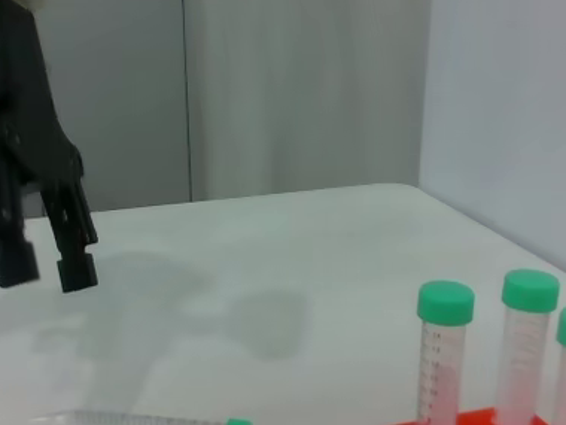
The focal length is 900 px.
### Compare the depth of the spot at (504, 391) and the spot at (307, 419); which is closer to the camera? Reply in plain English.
Comparing the spot at (504, 391) and the spot at (307, 419), the smaller distance from the camera belongs to the spot at (504, 391).

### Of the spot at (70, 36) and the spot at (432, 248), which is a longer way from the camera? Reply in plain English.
For the spot at (70, 36) versus the spot at (432, 248), the deeper object is the spot at (70, 36).

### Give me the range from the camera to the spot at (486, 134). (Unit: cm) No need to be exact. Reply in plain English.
Along the camera's viewing axis, the spot at (486, 134) is 83 cm out.

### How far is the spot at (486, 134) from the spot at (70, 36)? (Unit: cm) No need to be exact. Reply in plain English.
A string stretched from the spot at (486, 134) to the spot at (70, 36) would measure 96 cm.

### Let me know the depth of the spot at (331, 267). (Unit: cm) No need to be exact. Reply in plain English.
Along the camera's viewing axis, the spot at (331, 267) is 75 cm out.

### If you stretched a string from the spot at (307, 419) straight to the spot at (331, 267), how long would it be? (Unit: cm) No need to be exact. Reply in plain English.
The spot at (331, 267) lies at a distance from the spot at (307, 419) of about 23 cm.

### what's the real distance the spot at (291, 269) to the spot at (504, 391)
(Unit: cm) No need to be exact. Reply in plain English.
The real-world distance between the spot at (291, 269) and the spot at (504, 391) is approximately 35 cm.

